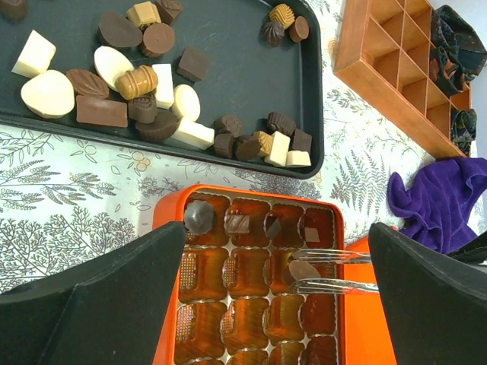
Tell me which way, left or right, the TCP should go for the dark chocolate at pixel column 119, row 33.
left

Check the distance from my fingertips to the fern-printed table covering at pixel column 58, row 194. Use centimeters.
19.0

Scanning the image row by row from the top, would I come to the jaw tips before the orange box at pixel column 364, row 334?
yes

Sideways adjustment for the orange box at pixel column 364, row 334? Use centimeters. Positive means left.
-10.9

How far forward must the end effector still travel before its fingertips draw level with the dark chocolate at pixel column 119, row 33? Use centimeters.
19.2

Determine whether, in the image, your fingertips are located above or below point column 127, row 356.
above

